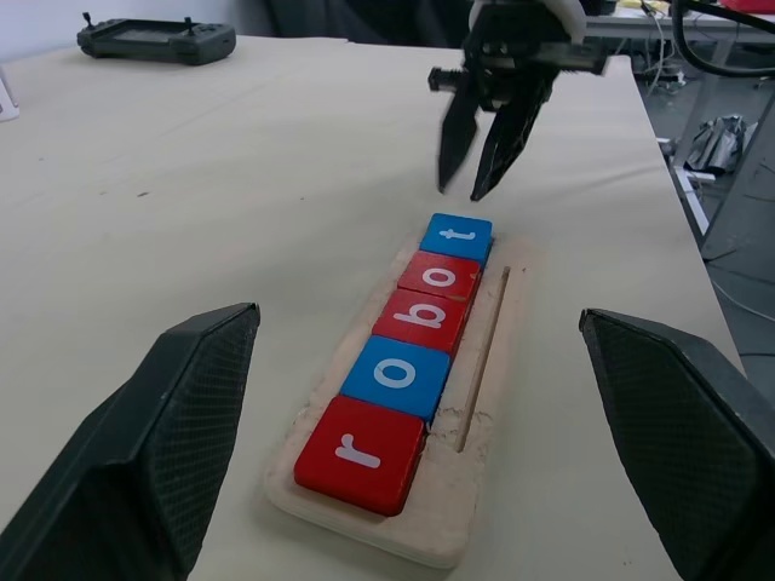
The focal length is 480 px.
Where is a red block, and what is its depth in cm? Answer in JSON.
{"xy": [359, 456], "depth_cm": 14.9}
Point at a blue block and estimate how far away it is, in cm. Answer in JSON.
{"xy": [400, 375], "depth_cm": 17.7}
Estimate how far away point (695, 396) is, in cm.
6.6
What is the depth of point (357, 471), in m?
0.146
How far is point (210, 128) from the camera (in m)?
0.433
